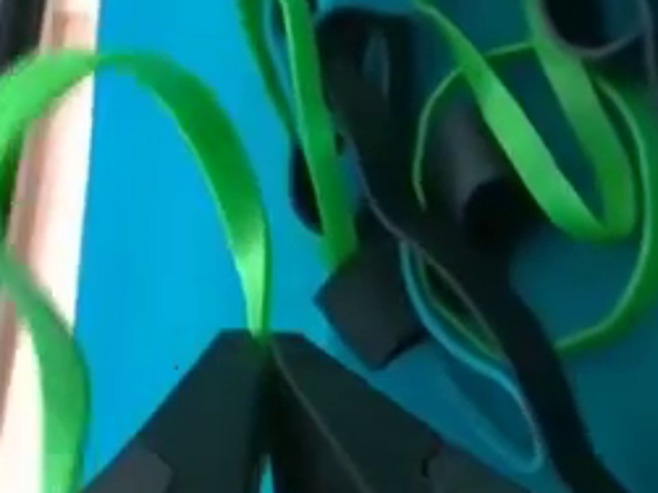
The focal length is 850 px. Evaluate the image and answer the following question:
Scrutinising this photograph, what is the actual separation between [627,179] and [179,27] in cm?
9.5

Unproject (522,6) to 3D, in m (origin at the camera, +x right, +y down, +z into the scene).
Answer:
(0.038, -0.048, 0.177)

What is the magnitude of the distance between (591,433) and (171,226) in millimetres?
91

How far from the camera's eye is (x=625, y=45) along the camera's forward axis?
0.484ft

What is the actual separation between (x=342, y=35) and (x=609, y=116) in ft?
0.189

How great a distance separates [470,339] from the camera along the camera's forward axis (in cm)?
16.8

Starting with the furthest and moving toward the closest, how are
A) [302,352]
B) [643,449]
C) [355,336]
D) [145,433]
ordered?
[355,336], [643,449], [302,352], [145,433]

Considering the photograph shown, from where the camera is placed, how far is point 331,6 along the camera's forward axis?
186 millimetres

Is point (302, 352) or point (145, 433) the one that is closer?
point (145, 433)

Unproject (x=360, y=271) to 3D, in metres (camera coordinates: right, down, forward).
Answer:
(0.006, 0.005, 0.180)

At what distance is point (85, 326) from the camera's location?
16.7 centimetres

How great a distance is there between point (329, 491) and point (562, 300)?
0.343 ft

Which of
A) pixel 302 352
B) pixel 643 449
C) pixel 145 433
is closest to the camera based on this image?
pixel 145 433

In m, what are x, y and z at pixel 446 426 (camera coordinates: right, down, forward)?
(0.024, 0.038, 0.189)

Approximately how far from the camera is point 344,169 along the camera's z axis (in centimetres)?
17.7

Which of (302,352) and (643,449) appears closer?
(302,352)

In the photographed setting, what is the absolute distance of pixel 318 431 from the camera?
80 mm

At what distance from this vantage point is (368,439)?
7.7 centimetres

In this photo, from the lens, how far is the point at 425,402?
192 mm

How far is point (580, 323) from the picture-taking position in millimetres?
168

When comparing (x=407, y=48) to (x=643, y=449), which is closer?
(x=643, y=449)

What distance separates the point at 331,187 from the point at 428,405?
53 millimetres

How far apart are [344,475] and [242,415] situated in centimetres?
1.3
